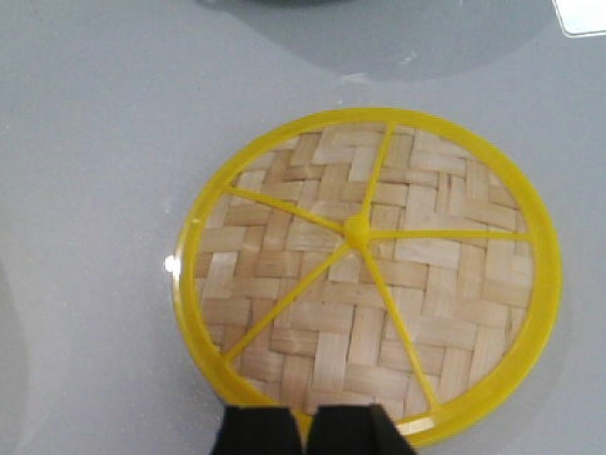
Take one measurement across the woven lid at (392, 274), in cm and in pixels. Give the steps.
Actual size ≈ 21.5 cm
Edge pixels: (179, 246), (558, 296)
Apparent size = √((558 − 179)² + (296 − 246)²) = 382 px
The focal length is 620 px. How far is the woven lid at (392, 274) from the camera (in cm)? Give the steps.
Distance = focal length × actual size ÷ apparent size = 620 × 21.5 ÷ 382 = 34.9 cm
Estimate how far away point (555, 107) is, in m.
0.411
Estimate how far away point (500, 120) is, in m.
0.411
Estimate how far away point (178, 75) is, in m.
0.456
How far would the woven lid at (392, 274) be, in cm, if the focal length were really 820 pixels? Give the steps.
Distance = focal length × actual size ÷ apparent size = 820 × 21.5 ÷ 382 = 46.2 cm
